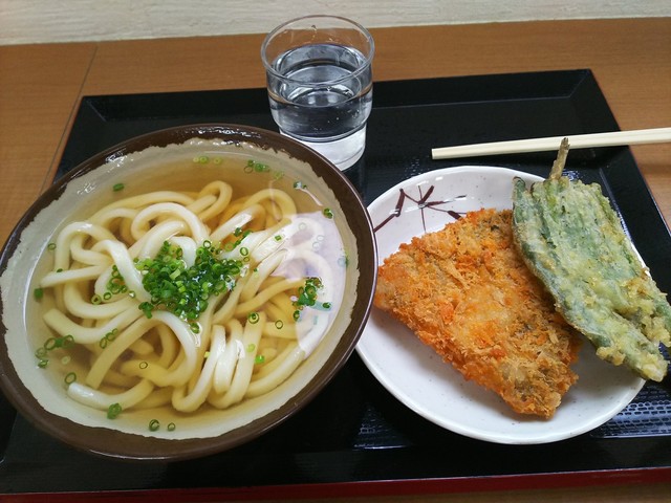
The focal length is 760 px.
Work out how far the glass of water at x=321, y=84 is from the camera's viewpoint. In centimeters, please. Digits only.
42.3

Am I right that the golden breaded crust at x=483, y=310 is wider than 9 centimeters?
no

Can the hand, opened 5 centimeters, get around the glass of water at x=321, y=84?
no

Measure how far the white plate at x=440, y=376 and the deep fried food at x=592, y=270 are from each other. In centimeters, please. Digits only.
9.1

